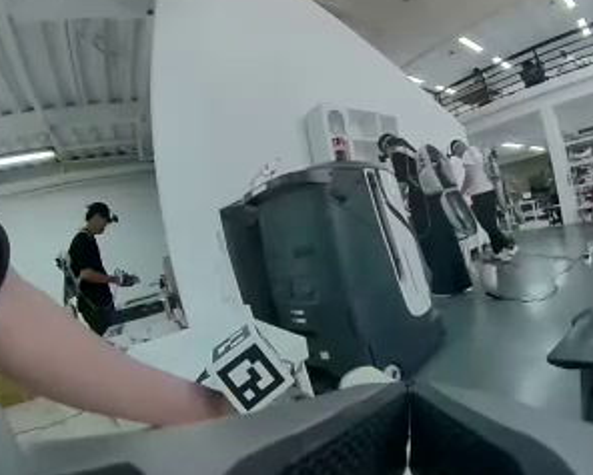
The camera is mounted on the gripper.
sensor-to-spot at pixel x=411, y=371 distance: 4.0 feet
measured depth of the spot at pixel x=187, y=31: 4.8 feet
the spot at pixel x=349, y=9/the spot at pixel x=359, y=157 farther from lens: the spot at pixel x=349, y=9
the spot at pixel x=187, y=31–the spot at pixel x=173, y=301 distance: 4.7 feet
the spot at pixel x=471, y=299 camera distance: 6.5 feet
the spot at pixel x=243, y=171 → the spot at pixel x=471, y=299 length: 6.6 feet
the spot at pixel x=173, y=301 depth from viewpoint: 5.9 feet
